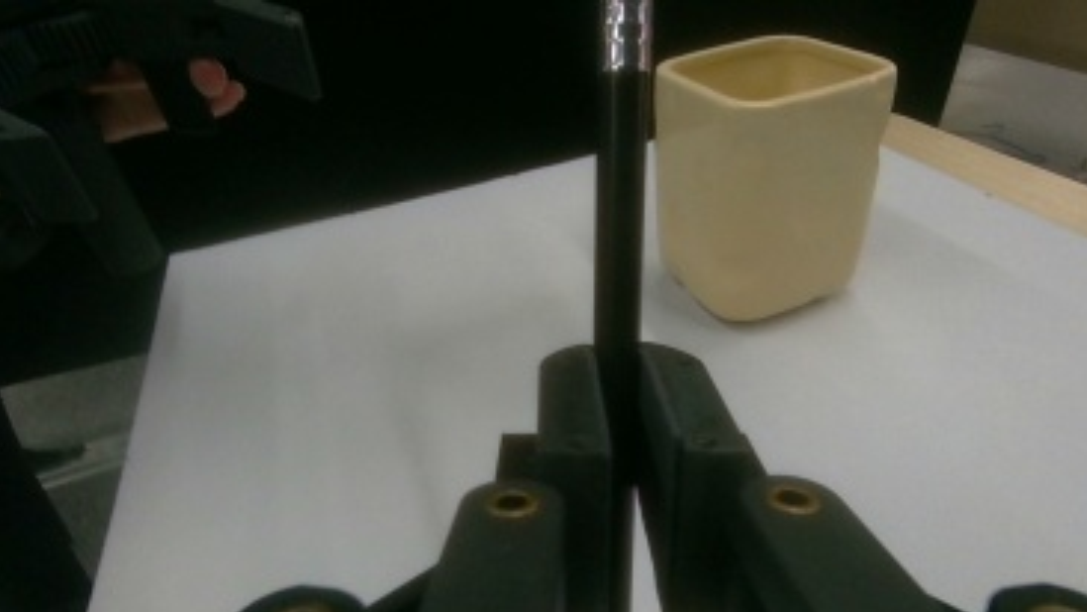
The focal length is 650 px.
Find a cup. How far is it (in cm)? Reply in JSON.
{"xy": [818, 93], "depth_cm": 25.0}
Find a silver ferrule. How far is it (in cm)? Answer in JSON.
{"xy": [634, 37], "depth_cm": 7.9}
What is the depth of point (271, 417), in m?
0.304
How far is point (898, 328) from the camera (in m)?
0.306
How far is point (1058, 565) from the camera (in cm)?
20.7
